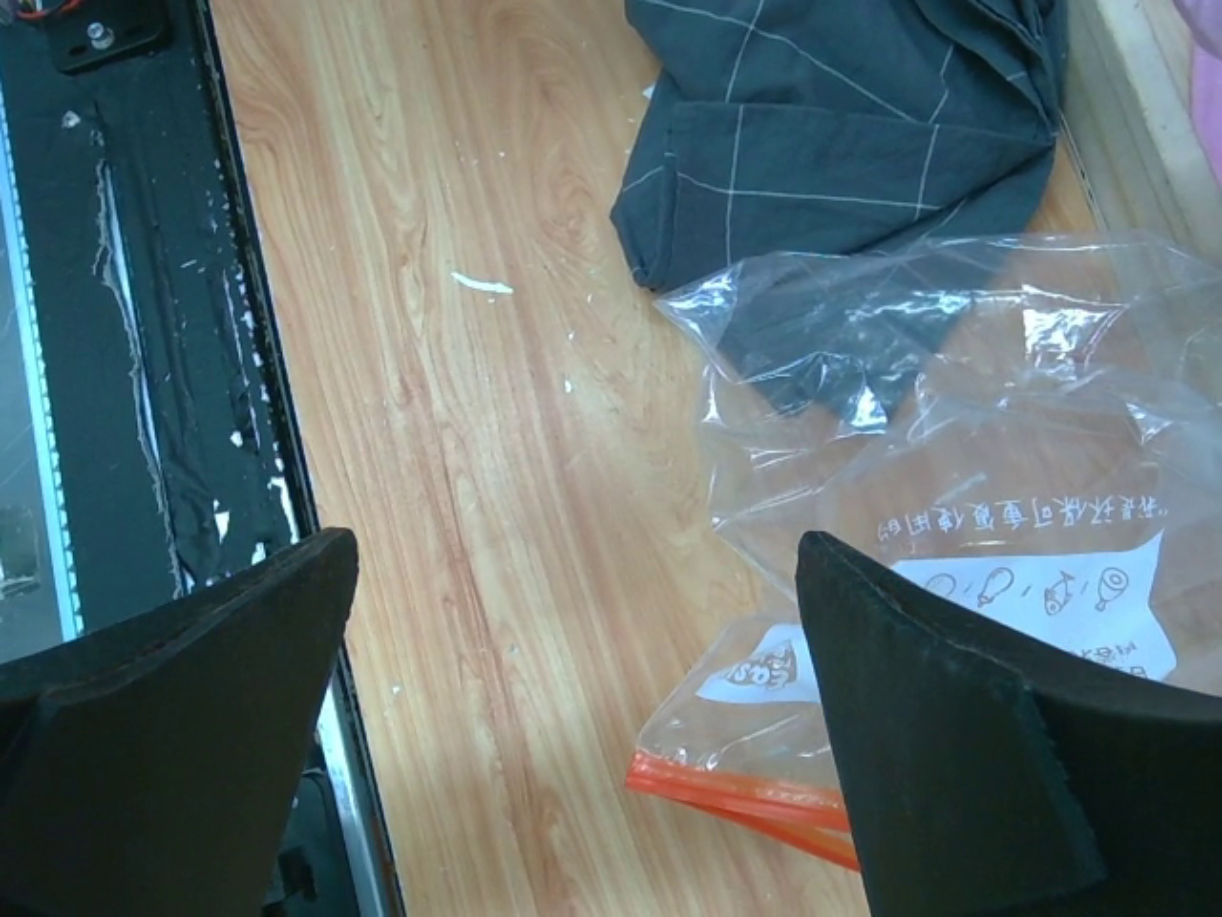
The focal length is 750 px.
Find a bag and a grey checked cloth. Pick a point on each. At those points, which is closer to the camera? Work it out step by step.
Bag: pixel (986, 411), depth ≈ 24.4 cm
Grey checked cloth: pixel (812, 125), depth ≈ 33.7 cm
Comparison: 24.4 < 33.7
Answer: bag
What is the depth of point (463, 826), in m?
0.332
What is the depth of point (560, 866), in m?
0.324
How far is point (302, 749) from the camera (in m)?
0.126
